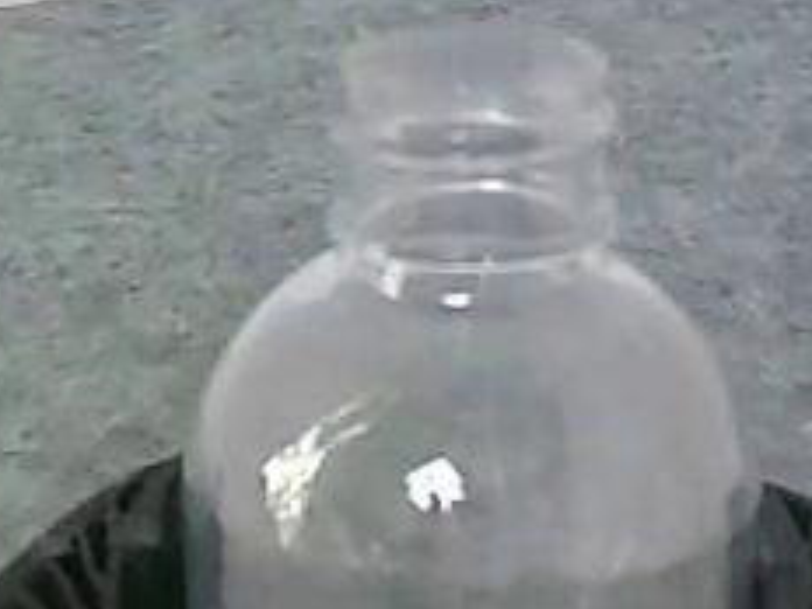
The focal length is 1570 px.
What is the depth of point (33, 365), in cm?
34.3
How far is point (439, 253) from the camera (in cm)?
12.2
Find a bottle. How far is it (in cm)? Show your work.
Location: (470, 498)
Opposite edges: (190, 528), (750, 528)
Span in the image = 750 − 190 = 560 px
True span ≈ 4.3 cm
Distance = focal length × true span / span in the image = 1570 × 4.3 / 560 = 12.1 cm
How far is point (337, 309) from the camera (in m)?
0.123
